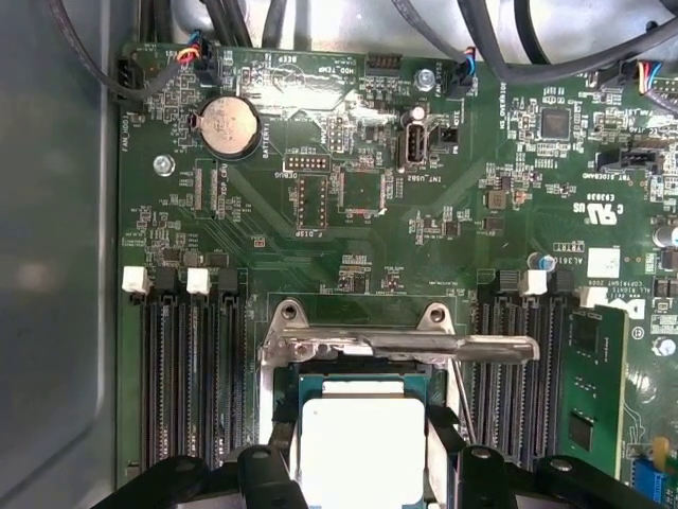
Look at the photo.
What is the distance between the spot at pixel [621, 17] and the spot at pixel [434, 466], measured point to point in cm?
Answer: 19.5
From the camera, how far is the spot at pixel [621, 17] in cm?
Answer: 17.5
Who's farther from the camera here, the spot at pixel [659, 458] or the spot at pixel [254, 462]?
Answer: spot at pixel [659, 458]
Work out how far the spot at pixel [591, 69] is from the camera's viewpoint. (in cm)
Answer: 15.3
The spot at pixel [600, 91] or the spot at pixel [434, 466], farther from camera?
Answer: spot at pixel [600, 91]
What's the spatial distance between the spot at pixel [254, 462] and the spot at pixel [410, 356] in cm?
Answer: 7.3
So is the spot at pixel [410, 356] further from the camera than 20 centimetres, would you say? Yes or no?
Answer: No.
